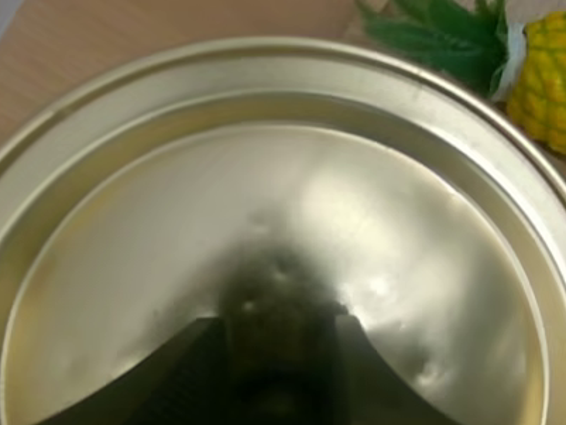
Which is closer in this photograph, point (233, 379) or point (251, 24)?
point (233, 379)

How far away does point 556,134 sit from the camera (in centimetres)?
19.9

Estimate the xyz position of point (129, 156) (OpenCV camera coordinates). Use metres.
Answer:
(-0.036, -0.014, 0.136)

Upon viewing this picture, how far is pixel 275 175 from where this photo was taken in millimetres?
135

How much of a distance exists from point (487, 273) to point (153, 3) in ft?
0.707

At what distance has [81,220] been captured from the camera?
0.456 feet

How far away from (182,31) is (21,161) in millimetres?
160

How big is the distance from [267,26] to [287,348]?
17.9cm

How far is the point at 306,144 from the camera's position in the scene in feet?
0.441

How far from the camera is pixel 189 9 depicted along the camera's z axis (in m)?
0.271

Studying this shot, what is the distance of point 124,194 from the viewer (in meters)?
0.138

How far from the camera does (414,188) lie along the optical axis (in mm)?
133

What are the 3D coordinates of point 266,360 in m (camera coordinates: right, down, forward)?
(-0.004, 0.036, 0.136)

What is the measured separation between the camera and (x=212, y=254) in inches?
5.39

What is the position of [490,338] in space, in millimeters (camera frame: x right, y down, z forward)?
(52, 32, 133)

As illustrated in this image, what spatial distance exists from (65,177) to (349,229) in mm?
68

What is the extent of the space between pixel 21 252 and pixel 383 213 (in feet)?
0.286

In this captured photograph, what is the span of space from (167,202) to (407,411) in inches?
3.22

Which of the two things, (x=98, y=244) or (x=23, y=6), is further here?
(x=23, y=6)

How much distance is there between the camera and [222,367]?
127mm

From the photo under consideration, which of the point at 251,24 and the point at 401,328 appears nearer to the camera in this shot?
the point at 401,328
